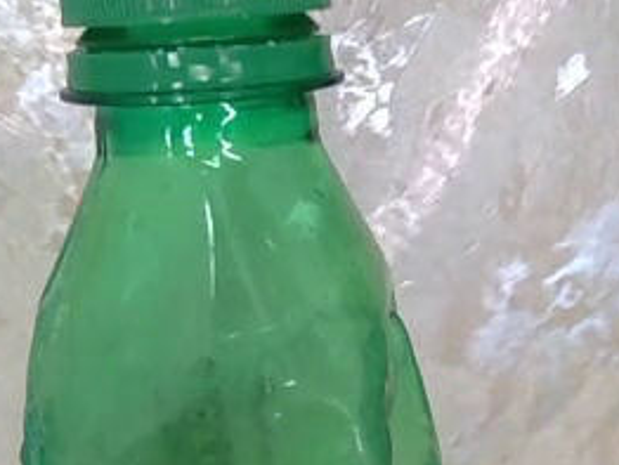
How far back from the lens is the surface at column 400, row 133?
Roughly 222 mm.
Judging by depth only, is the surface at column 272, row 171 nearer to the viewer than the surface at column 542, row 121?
yes
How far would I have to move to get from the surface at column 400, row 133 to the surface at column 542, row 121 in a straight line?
~35 mm
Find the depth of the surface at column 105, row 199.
It's about 102 mm away.
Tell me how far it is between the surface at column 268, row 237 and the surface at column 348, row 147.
That's roughly 124 mm.
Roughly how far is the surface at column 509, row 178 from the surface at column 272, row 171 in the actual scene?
Best guess: 136 mm.
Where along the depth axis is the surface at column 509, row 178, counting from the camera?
About 226 mm from the camera.
